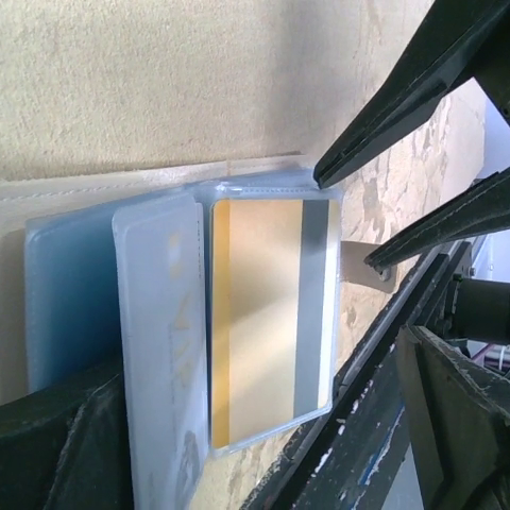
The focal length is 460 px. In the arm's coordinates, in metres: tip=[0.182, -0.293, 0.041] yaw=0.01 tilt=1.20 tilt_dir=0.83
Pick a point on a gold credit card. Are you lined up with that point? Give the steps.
Gold credit card: at (275, 236)
Where the gripper would land if it went straight down: (261, 327)
Offset right in the picture ≈ 0.001 m
Offset up in the picture ≈ 0.031 m
Picture right, in the arm's axes = (cos(yaw), sin(yaw)) = (cos(0.01), sin(0.01)) = (1.000, 0.010)
Picture up, in the arm's axes = (-sin(yaw), cos(yaw)) = (-0.010, 1.000)
Move = offset right × picture right + offset up × picture up = 0.001 × (1.000, 0.010) + 0.031 × (-0.010, 1.000) = (0.001, 0.031) m
Target = tip + move = (0.182, -0.293) + (0.001, 0.031) = (0.183, -0.262) m
Length of the move = √(0.001² + 0.031²) = 0.031 m
Lined up (within 0.02 m)? 0.031 ≥ 0.02, so no
